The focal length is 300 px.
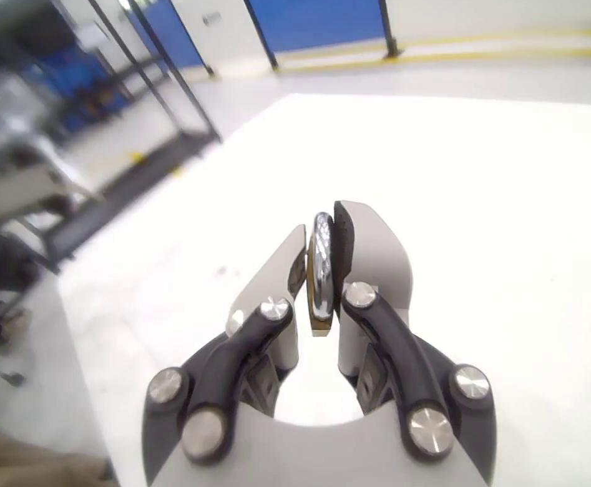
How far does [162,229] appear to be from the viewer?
1.658ft

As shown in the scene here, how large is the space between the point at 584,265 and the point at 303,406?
243 mm

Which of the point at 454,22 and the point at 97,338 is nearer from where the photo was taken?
the point at 97,338

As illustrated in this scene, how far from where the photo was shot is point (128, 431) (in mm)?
285

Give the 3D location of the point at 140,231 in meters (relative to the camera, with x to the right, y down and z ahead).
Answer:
(-0.262, -0.023, 0.533)

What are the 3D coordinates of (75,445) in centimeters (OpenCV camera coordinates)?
(-64.9, 59.5, 92.4)

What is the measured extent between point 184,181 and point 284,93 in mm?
2184

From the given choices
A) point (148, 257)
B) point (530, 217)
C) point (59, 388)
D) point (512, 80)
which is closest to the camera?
point (530, 217)

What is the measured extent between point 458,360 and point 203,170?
21.30 inches

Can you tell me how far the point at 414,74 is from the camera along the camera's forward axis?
181.4 centimetres

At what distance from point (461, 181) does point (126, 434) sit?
41.1cm

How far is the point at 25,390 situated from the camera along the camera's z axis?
1.18 meters

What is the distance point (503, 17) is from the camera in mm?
1502

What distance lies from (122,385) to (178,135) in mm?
1305

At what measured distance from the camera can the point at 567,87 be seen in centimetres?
116.0

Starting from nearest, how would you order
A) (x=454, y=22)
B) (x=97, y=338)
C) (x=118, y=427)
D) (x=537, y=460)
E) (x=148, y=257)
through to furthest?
(x=537, y=460) < (x=118, y=427) < (x=97, y=338) < (x=148, y=257) < (x=454, y=22)

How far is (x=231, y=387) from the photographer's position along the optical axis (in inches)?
2.98

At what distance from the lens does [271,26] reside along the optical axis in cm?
259.8

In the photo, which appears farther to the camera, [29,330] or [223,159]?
[29,330]

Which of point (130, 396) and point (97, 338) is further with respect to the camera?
point (97, 338)

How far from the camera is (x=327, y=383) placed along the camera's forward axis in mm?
237

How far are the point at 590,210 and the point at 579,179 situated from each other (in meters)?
0.04

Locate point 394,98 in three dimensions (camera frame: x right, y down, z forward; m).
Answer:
(0.168, -0.252, 0.486)
